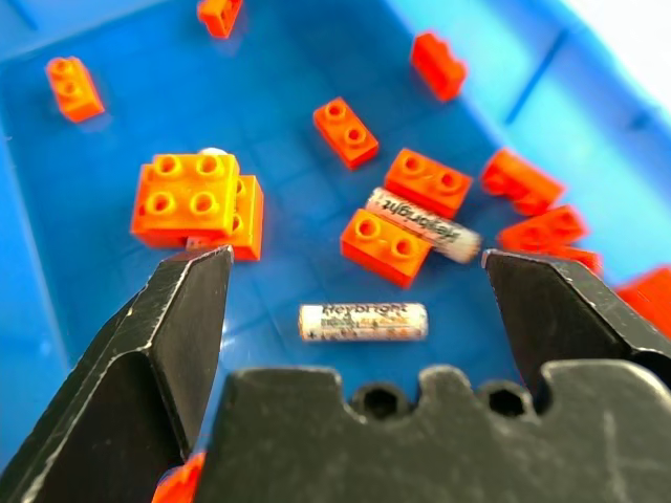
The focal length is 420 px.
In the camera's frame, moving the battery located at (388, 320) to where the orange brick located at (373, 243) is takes 0.5 centimeters left, 2.9 centimeters up and 0.4 centimeters forward.
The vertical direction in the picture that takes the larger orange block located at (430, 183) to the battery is down.
